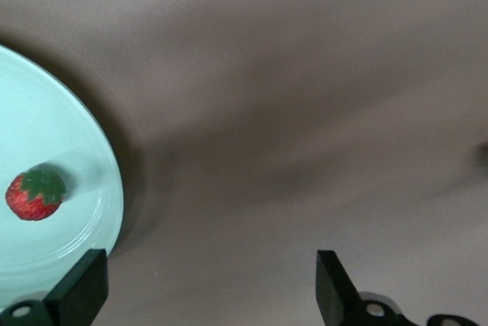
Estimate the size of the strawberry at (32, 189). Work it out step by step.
Actual size ≈ 3.2 cm
Endpoints: (18, 175), (54, 211)
Size in the image = √((54 - 18)² + (211 - 175)²) = 51 px
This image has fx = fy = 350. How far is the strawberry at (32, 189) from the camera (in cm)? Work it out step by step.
Distance from the camera = focal length · actual size / size in the image = 350 · 3.2 / 51 = 22.0 cm
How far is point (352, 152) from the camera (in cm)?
25.2
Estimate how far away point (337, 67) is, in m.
0.228
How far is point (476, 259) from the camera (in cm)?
29.9
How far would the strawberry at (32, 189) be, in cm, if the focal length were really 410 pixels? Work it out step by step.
Distance from the camera = focal length · actual size / size in the image = 410 · 3.2 / 51 = 25.7 cm
